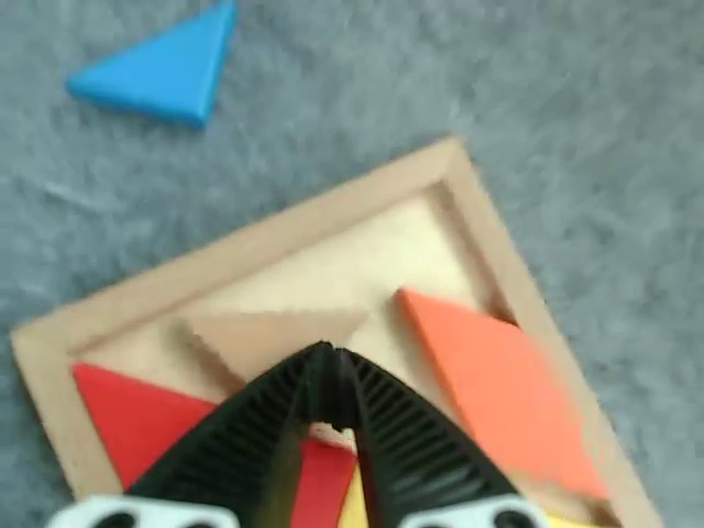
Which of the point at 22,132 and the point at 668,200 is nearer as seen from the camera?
the point at 22,132

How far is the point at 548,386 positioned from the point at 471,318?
27 mm

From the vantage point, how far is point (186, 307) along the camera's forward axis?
0.12 metres

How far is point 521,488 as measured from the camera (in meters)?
0.13

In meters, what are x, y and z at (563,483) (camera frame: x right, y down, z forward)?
(0.051, 0.056, 0.127)

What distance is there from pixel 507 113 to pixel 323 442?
0.11m

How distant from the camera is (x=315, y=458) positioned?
0.382ft

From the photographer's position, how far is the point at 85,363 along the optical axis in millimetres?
114

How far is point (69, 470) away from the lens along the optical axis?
10.8cm

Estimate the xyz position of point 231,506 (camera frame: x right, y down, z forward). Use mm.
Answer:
(-20, 37, 76)

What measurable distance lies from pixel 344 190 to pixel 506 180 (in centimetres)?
5.0

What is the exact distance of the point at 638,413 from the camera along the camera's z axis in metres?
0.14

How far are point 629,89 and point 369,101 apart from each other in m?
0.09

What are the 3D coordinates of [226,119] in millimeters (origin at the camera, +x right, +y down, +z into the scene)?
(-38, -39, 135)

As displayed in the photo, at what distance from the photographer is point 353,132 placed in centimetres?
14.1

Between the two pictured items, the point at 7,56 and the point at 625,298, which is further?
the point at 625,298

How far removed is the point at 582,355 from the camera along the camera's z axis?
142 millimetres

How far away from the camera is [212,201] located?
5.16 inches

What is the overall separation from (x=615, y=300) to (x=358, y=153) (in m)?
0.09

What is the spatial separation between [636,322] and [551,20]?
0.323ft

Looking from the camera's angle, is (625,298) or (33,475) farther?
(625,298)
